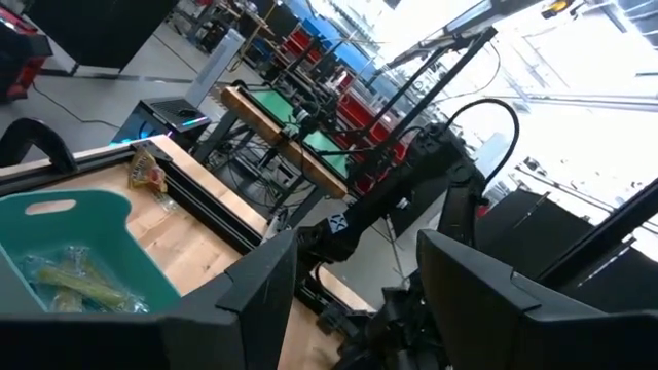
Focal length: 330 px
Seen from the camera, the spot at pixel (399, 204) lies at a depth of 57.6 cm.
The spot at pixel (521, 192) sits 351.3 cm from the camera.
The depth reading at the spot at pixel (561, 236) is 263.1 cm.
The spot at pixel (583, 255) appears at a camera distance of 59.3 cm.
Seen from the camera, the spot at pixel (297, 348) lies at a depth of 53.4 cm.
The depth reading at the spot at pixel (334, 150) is 203.3 cm.
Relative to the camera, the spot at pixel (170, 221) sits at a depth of 55.1 cm.
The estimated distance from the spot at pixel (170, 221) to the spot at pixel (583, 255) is 72.6 cm.
